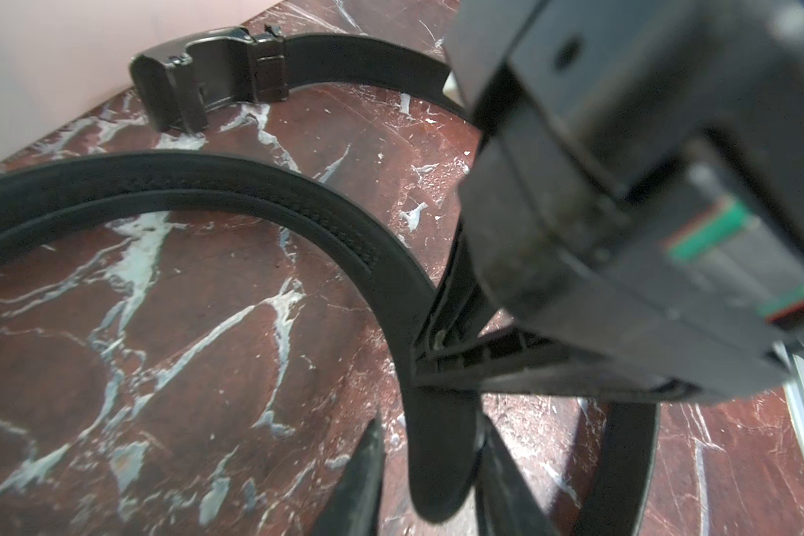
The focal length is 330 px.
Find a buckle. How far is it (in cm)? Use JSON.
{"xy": [203, 71], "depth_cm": 18.5}
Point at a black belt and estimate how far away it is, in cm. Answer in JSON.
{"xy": [48, 200], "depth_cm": 13.3}
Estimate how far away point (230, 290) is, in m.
0.155
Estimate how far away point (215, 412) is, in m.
0.130
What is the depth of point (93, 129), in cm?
17.4
